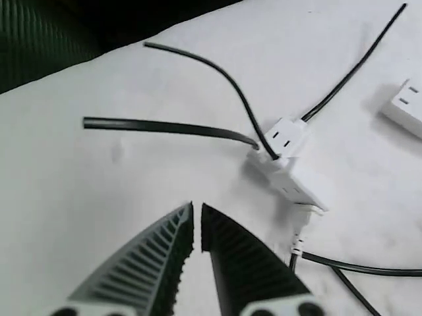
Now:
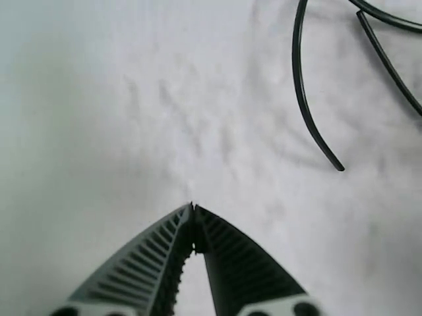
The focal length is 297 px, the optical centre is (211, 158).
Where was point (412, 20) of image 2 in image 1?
[372, 263]
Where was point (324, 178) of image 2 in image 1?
out of view
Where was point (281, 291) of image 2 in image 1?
on the gripper
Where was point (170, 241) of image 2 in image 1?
on the gripper
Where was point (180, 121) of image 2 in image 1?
out of view
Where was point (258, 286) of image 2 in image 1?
on the gripper
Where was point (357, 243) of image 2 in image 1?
out of view
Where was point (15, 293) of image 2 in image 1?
out of view
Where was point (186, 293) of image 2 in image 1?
out of view
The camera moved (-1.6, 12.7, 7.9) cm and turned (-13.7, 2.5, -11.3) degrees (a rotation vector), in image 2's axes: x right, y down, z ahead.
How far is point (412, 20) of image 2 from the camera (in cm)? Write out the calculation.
Same point in image 1: (372, 263)
Lens distortion: small
Without the rotation = (372, 263) rotated by (13.7, -2.5, 11.3) degrees = (331, 212)
Parallax in y = 212 - 20 = 192 px
Pixels from centre = 212 - 158 = 54 px
Depth = (focal length × move down - pixels from centre × move ahead) / parallax = (297 × 12.7 - 54 × 7.9) / 192 = (3771.9 - 426.6) / 192 = 3345.3 / 192 = 17.4 cm
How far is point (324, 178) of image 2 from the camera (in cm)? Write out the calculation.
Same point in image 1: out of view, so can't triangulate
Estimated depth ≈ 17.8 cm
